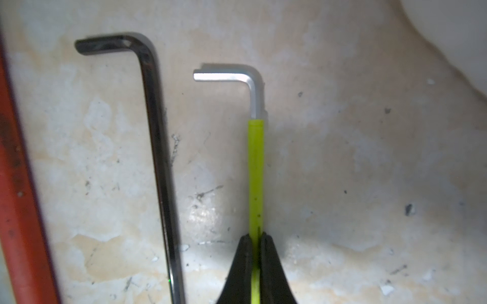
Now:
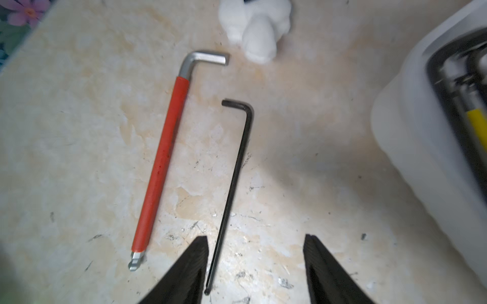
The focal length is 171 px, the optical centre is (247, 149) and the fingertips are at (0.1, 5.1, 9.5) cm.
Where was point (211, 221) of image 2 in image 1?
[153, 269]
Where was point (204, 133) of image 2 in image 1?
[76, 125]
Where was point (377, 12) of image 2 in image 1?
out of view
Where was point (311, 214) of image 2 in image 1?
[315, 204]
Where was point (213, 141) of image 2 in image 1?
[100, 134]
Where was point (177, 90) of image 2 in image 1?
out of view
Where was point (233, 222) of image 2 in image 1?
[189, 260]
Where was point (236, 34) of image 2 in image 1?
out of view
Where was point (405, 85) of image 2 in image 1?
out of view
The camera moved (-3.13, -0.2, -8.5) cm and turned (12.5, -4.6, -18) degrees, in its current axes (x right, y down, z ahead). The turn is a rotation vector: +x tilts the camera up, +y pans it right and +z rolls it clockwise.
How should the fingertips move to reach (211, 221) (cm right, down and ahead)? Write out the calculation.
In image 1: (153, 269)
Lens distortion: small
With the camera's turn undone = (153, 269) rotated by (-12.5, 4.6, 18) degrees = (114, 285)
Disparity in x = 114 - 211 = -97 px
Pixels from centre = 114 - 247 = -133 px
Depth = (focal length * move right - pixels from centre * move ahead) / disparity = (171 * (-3.13) - (-133) * (-8.5)) / (-97) = (-535.23 - 1130.5) / (-97) = -1665.73 / (-97) = 17.2 cm
Right of the camera ≈ -3.7 cm
Down from the camera ≈ 6.7 cm
From the fingertips = (right, down, depth) - fingertips = (-3.7, 6.7, 17.2) - (0.1, 5.1, 9.5) = (-3.8, 1.6, 7.7) cm
Between the fingers? no
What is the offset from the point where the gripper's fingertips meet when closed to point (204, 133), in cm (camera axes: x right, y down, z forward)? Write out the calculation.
In image 1: (76, 125)
Lens distortion: small
With the camera's turn undone = (76, 125) rotated by (-12.5, 4.6, 18) degrees = (115, 118)
Disparity in x = 115 - 204 = -89 px
Pixels from centre = 115 - 247 = -132 px
Depth = (focal length * move right - pixels from centre * move ahead) / disparity = (171 * (-3.13) - (-132) * (-8.5)) / (-89) = (-535.23 - 1122) / (-89) = -1657.23 / (-89) = 18.6 cm
Right of the camera ≈ -4.8 cm
Down from the camera ≈ -1.6 cm
From the fingertips = (right, down, depth) - fingertips = (-4.8, -1.6, 18.6) - (0.1, 5.1, 9.5) = (-4.9, -6.7, 9.1) cm
Between the fingers? no
